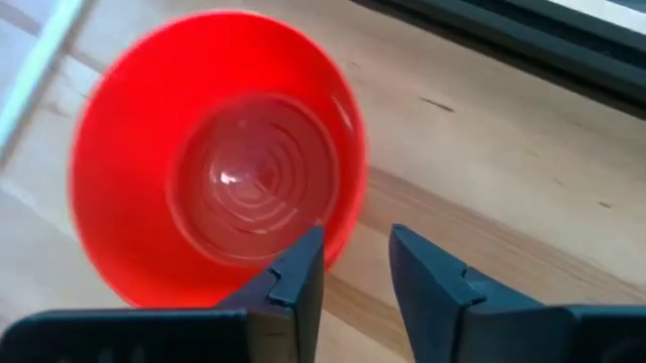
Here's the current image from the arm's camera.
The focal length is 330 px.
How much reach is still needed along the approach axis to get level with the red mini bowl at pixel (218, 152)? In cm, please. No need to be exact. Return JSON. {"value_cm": 7}
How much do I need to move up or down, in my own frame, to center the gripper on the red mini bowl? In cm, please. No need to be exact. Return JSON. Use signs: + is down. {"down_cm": -1}
